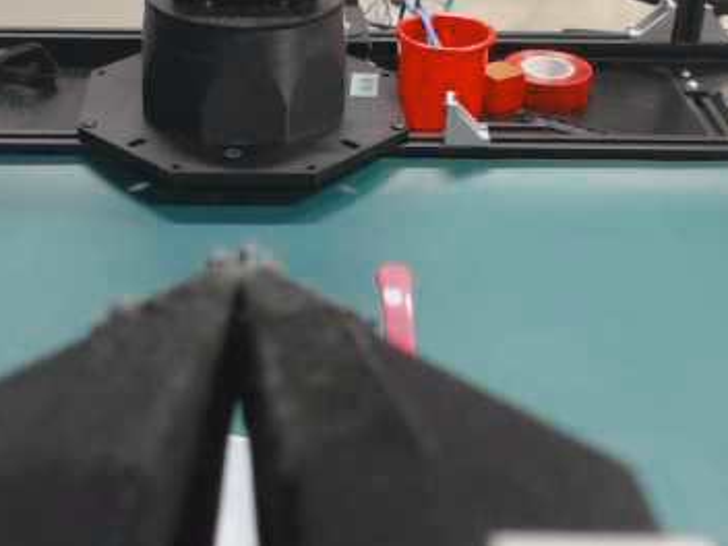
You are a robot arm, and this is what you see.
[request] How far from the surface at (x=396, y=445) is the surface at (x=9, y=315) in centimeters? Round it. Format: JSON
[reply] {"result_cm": 58}
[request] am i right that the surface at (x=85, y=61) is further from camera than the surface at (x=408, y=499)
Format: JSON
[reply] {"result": true}
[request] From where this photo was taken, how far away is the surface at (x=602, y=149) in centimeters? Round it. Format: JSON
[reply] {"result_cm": 82}
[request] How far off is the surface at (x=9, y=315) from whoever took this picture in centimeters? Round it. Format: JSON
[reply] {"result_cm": 62}
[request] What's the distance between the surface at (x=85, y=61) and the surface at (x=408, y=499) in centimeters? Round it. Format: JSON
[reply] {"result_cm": 87}
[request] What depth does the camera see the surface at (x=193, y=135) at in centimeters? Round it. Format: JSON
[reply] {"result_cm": 74}
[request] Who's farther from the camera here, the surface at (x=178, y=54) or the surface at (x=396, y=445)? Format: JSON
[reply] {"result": "surface at (x=178, y=54)"}
